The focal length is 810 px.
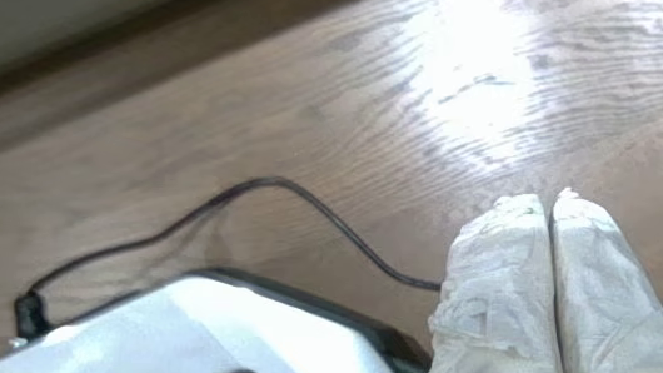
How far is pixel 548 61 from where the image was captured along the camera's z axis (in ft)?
2.769

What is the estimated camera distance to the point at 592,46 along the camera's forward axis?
2.738 ft

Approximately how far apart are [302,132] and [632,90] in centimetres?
35.5

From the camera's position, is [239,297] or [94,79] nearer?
[239,297]

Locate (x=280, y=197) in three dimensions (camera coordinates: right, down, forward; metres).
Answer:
(-0.051, 0.014, 0.900)

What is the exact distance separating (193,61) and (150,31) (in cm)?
5.5

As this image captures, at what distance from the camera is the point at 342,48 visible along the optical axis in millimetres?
889

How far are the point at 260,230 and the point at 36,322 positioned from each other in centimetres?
25.4

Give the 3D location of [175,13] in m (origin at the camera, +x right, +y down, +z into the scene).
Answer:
(-0.159, -0.181, 0.924)

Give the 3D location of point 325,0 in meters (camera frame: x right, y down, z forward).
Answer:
(-0.002, -0.194, 0.894)

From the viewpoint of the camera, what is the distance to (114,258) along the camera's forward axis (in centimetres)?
93.7

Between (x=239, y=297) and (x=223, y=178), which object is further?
(x=223, y=178)

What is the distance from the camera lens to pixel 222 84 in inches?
36.04

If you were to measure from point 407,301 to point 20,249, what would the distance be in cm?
43.1

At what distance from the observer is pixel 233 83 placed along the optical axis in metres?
0.913

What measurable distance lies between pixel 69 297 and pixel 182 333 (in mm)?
333

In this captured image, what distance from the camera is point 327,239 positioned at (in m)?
0.889

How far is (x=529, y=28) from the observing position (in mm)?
848

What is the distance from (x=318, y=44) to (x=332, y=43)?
15mm

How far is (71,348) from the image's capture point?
0.679m

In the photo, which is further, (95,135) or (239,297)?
(95,135)
